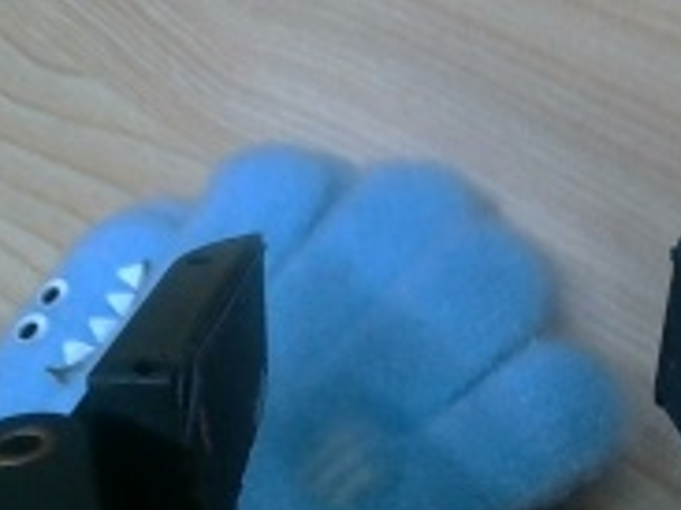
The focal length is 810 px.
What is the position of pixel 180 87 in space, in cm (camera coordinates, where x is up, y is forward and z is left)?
(3.4, 16.7, 3.2)

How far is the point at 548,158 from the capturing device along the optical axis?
14.5 cm

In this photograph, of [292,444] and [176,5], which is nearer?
[292,444]

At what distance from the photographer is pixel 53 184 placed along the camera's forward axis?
16.2cm

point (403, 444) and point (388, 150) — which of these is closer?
point (403, 444)

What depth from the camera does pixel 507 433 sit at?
0.325ft

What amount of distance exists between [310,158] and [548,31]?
0.176 ft

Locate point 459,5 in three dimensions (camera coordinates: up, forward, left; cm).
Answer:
(5.0, 16.3, -2.4)

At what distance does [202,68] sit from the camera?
0.168 m

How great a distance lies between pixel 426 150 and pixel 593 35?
40 millimetres

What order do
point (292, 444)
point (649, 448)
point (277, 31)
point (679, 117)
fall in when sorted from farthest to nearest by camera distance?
1. point (277, 31)
2. point (679, 117)
3. point (649, 448)
4. point (292, 444)

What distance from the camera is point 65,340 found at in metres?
0.122

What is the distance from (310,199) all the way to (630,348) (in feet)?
0.185

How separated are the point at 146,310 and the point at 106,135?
0.092 meters

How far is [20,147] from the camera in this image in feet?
0.552

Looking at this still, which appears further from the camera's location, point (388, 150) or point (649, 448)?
point (388, 150)

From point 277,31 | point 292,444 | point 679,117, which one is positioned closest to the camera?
point 292,444

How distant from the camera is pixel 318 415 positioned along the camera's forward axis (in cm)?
10.2

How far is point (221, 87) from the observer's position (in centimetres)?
16.5

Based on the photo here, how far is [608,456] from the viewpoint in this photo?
119 mm

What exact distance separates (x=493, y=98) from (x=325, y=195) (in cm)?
4.4

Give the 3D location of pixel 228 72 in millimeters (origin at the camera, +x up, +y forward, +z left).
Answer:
(37, 166, 22)
